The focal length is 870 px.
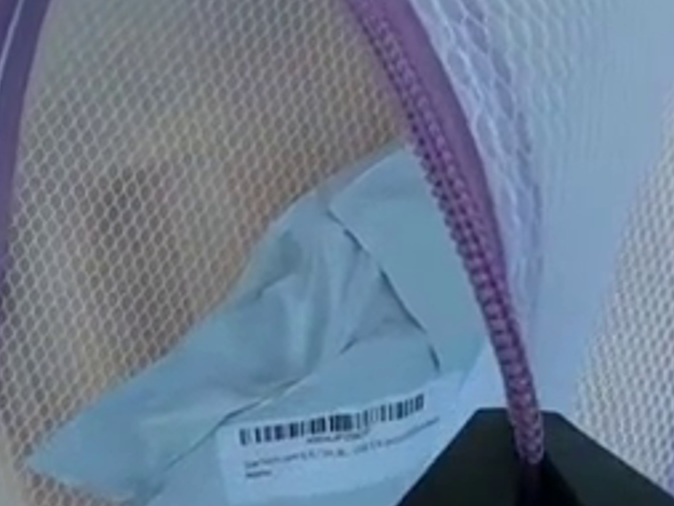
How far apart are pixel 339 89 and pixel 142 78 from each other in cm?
5.4

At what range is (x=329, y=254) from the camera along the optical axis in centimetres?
22.9

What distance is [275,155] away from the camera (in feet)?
0.807

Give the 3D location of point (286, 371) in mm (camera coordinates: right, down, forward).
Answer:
(-13, 32, 232)

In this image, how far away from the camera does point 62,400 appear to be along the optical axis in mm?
251

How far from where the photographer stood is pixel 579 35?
23.8 cm

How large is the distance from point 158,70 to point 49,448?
111 mm

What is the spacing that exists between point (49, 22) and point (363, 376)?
12.8cm

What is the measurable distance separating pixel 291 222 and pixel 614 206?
92mm

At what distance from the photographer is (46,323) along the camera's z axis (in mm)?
251

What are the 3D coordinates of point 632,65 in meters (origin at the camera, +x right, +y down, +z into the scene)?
(0.085, -0.054, 0.240)

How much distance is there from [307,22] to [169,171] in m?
0.056

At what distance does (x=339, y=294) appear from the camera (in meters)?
0.228

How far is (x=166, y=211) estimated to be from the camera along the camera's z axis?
248 millimetres

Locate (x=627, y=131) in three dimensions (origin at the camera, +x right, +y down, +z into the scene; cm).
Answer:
(8.4, -3.5, 24.0)

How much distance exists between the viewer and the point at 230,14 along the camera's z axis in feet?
0.804

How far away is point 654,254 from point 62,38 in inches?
6.92

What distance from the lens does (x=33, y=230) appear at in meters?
0.251
